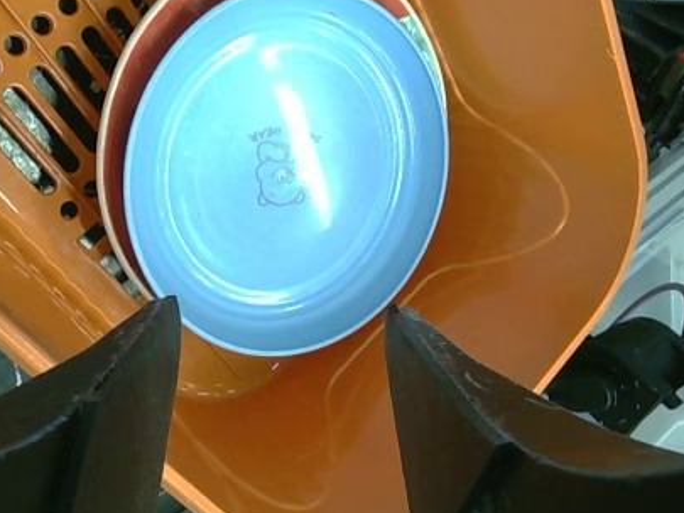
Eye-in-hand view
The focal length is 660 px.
[request] Looking at this photo, what's the depth of the spot at pixel (164, 387), in cm?
[reply] 12.7 centimetres
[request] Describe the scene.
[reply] A round blue dish with a small cartoon on it rests on top of a reddish dish with a pale rim, inside a glossy orange plastic container with slots on one side. Two dark gripper fingers reach in from the bottom of the view. Black and pale grey items are partly visible outside the container on the right.
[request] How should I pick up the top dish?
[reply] Grip it by its raised rim and lift it gently straight up, so the dish underneath isn't disturbed.
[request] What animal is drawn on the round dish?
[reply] Bear
[request] Next, the distance between the spot at pixel (556, 103) and the spot at pixel (61, 421). In cm, please.
[reply] 33.6 centimetres
[request] depth check: the spot at pixel (294, 237) vs the red-and-green patterned plate at (195, 2), which is farther
[reply] the spot at pixel (294, 237)
